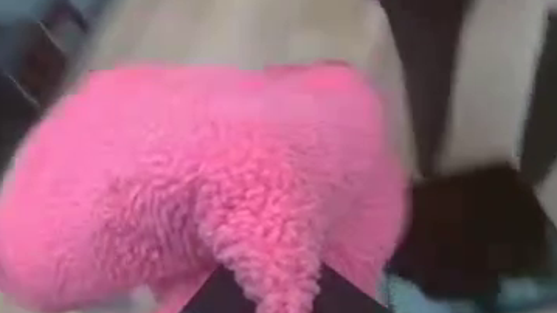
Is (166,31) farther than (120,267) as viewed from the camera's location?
Yes

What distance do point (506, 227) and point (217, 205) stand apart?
0.178m

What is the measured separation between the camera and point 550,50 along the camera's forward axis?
179 mm

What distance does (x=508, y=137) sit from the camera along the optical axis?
256 mm

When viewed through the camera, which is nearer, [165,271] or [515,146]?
[165,271]

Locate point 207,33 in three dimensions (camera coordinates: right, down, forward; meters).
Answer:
(-0.046, -0.077, 0.316)

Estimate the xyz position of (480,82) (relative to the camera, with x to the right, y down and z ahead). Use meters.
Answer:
(0.102, -0.038, 0.275)

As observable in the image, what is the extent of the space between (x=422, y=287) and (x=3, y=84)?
0.864 feet

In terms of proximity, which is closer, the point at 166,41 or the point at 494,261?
the point at 494,261

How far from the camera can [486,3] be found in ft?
0.998

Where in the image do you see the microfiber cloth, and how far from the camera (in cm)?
(199,183), 9.3 cm

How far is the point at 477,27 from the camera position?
0.296 metres

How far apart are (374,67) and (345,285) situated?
220mm

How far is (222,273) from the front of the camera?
0.281ft

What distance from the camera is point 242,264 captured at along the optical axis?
8.4 cm

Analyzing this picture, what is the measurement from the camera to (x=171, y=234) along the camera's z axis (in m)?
0.096

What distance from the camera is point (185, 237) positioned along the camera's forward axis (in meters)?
0.096
